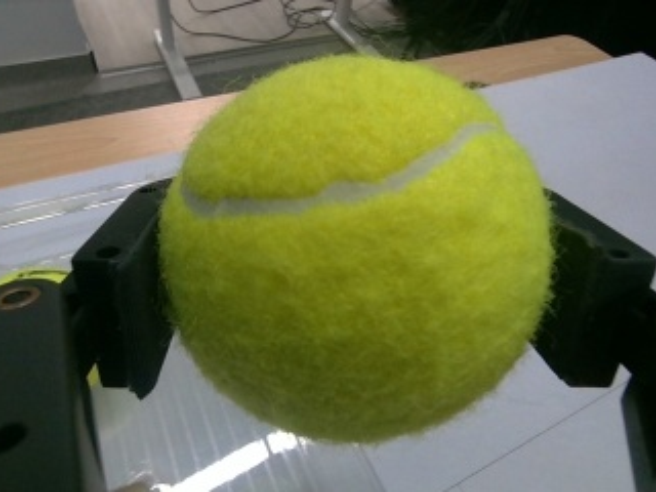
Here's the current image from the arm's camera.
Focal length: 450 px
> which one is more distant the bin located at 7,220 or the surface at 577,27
The surface at 577,27, it's more distant.
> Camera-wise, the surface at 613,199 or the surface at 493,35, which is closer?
The surface at 613,199, it seems.
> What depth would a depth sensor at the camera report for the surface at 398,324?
Around 64 millimetres.
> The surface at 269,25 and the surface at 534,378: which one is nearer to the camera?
The surface at 534,378 is in front.
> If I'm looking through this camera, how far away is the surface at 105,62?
I'd say 1627 millimetres.
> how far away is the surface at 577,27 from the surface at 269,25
Roughly 1241 millimetres in a straight line.
